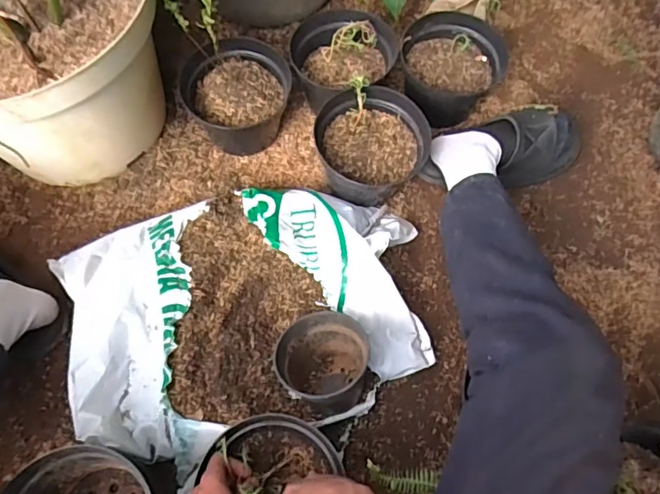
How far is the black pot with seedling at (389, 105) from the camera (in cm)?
84.3
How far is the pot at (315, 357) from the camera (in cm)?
73.6
